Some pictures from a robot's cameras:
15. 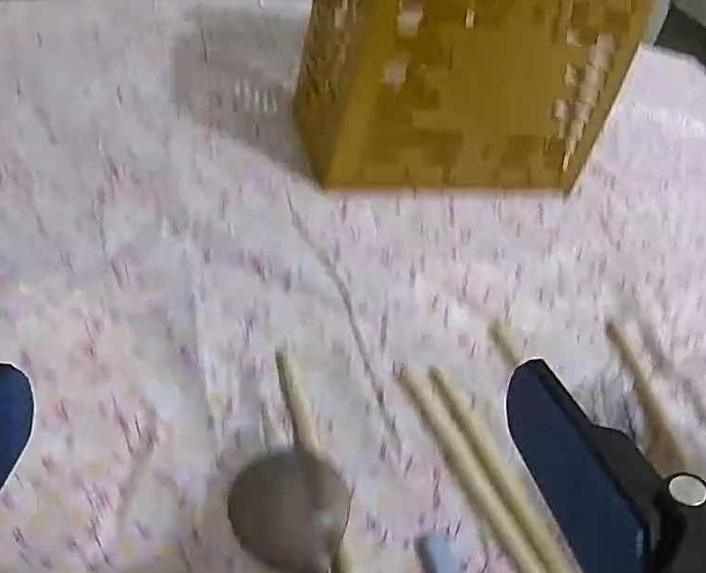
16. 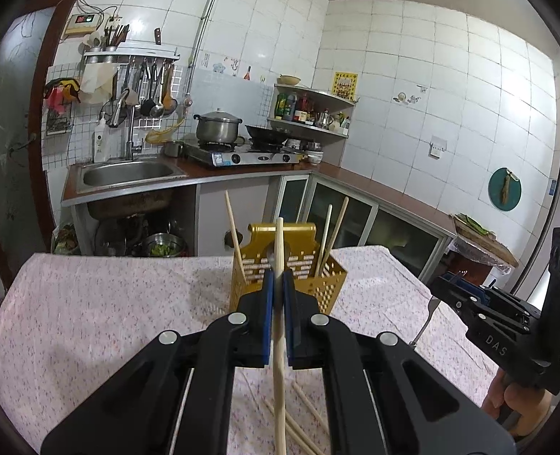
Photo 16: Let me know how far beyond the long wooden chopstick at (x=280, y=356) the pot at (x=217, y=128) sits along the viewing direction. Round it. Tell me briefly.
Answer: By about 97 cm.
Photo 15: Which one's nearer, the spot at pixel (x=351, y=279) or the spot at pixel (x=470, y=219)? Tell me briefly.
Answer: Going with the spot at pixel (x=351, y=279).
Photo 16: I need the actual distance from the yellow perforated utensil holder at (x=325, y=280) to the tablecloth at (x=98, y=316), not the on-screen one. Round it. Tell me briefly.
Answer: Best guess: 37 cm.
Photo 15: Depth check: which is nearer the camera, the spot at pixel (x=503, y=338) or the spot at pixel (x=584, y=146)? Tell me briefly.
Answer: The spot at pixel (x=503, y=338) is nearer the lens.
